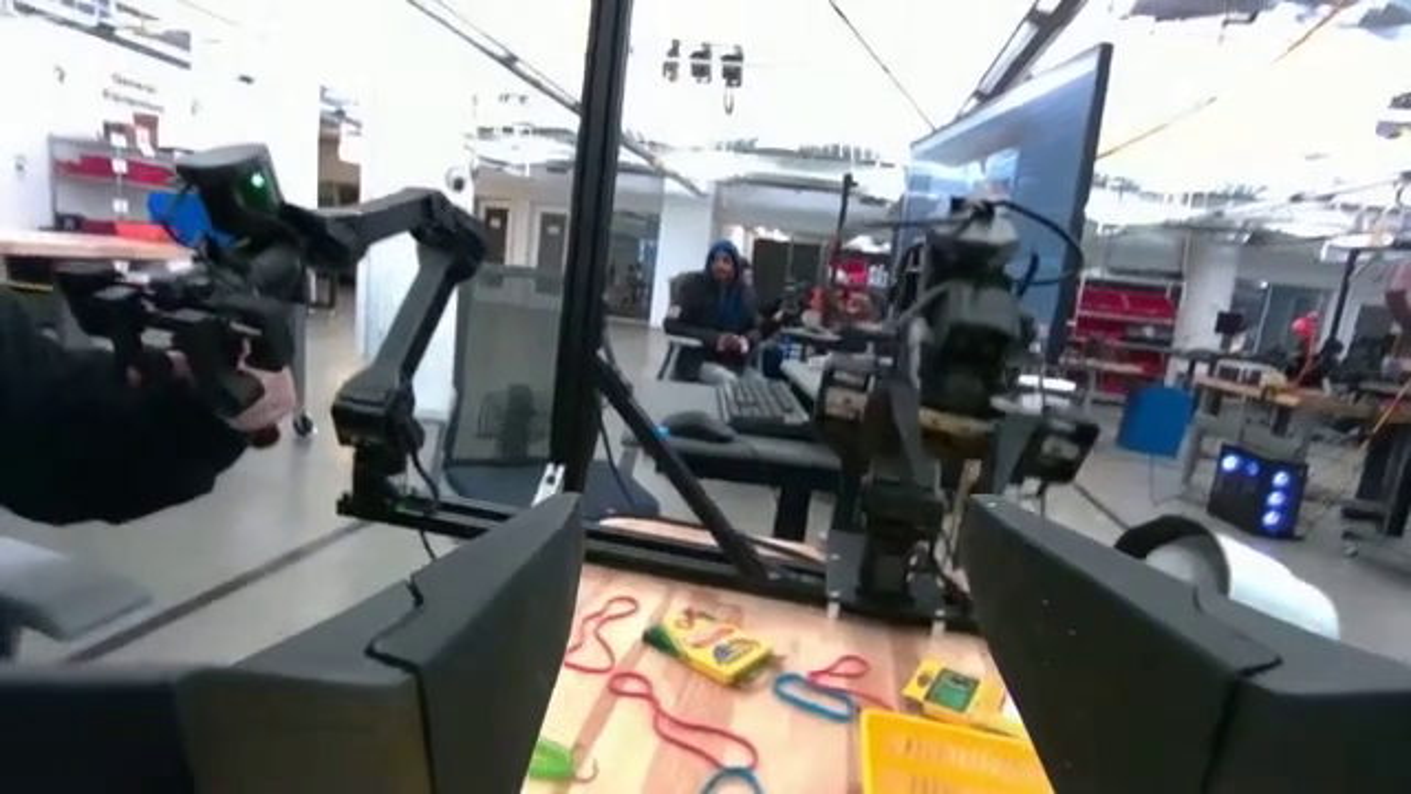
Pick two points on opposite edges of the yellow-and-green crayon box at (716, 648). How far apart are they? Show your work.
Physical size: about 10.5 cm
Endpoints: (662, 621), (761, 670)
Size in the image = sqrt((761 - 662)^2 + (670 - 621)^2) = 110 px
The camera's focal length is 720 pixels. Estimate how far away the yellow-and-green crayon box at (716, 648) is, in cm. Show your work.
Distance from the camera = focal length * physical size / size in the image = 720 * 10.5 / 110 = 68.7 cm
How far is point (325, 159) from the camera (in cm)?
472.3
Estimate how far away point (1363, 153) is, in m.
4.512
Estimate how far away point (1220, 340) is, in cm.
496.0
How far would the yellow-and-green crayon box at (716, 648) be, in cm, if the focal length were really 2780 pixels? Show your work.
Distance from the camera = focal length * physical size / size in the image = 2780 * 10.5 / 110 = 265.4 cm
